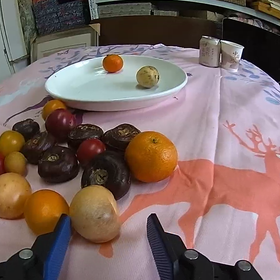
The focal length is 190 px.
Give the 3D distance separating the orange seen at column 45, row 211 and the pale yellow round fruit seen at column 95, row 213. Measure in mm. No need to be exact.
Roughly 36 mm in a straight line.
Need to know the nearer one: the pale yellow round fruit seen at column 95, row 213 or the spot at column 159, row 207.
The pale yellow round fruit seen at column 95, row 213, by the look of it.
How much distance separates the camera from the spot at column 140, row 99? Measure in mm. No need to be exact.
The spot at column 140, row 99 sits about 237 mm away.
